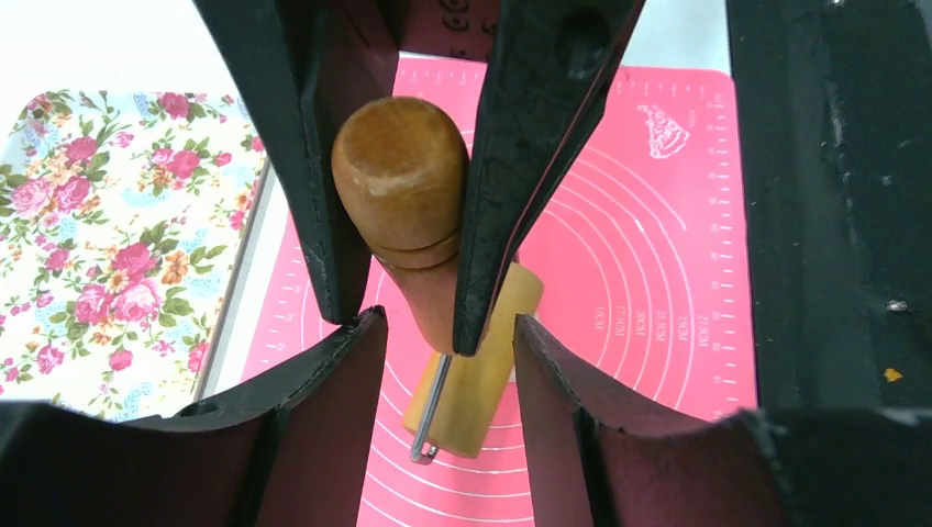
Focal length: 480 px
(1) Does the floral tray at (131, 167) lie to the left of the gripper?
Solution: yes
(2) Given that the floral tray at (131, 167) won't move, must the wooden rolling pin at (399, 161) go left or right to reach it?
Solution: left
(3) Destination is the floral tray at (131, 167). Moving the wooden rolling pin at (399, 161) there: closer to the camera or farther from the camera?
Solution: farther
